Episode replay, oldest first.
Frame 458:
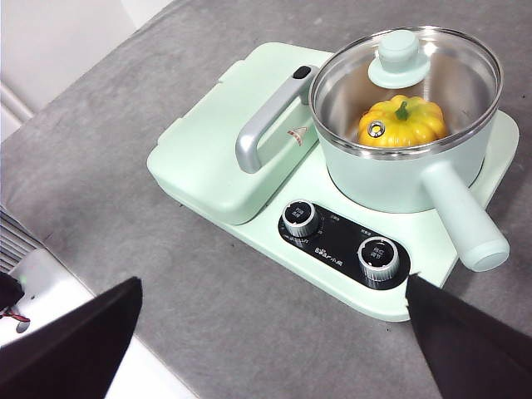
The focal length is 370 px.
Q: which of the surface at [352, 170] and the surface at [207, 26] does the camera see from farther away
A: The surface at [207, 26]
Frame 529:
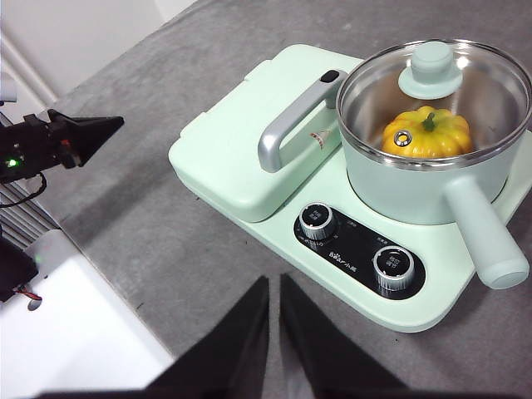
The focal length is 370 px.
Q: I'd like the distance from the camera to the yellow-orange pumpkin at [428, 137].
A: 34.4 centimetres
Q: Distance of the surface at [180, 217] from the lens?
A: 51.1 centimetres
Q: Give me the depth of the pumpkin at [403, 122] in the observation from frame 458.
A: 34.8 centimetres
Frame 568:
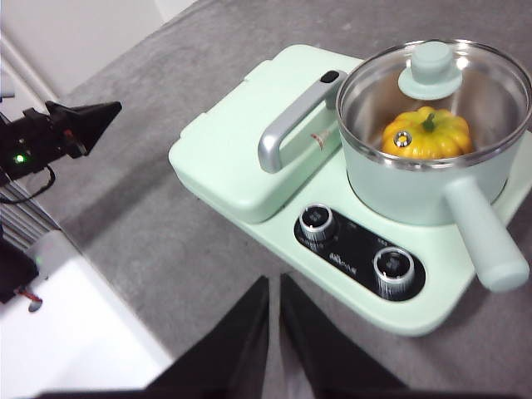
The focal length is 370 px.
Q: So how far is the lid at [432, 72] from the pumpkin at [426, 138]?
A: 7.0 centimetres
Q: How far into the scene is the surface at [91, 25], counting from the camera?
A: 138.9 centimetres
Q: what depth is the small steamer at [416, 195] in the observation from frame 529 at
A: 31.7 centimetres
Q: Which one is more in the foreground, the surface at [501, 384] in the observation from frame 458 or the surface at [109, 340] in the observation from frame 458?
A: The surface at [501, 384] in the observation from frame 458
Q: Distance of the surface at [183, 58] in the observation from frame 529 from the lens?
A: 76.6 centimetres
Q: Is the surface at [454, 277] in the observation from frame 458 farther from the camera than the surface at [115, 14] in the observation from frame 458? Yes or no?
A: No
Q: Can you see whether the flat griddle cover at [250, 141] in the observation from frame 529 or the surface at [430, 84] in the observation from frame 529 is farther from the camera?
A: The flat griddle cover at [250, 141] in the observation from frame 529
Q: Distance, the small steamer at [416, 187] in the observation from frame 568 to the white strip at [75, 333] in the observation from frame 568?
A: 41.0 centimetres
